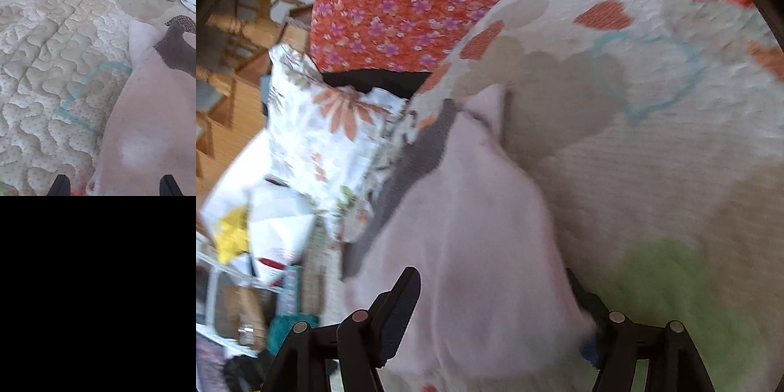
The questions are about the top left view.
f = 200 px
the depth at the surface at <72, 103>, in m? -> It's about 0.186 meters away.
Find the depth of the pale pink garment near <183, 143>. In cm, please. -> Depth: 15.9 centimeters.
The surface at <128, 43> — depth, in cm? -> Roughly 24.9 centimeters from the viewpoint.
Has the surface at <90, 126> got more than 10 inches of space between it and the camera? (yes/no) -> No
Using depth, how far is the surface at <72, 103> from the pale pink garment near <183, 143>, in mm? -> About 106 millimeters.
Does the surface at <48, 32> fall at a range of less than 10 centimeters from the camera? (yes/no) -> No
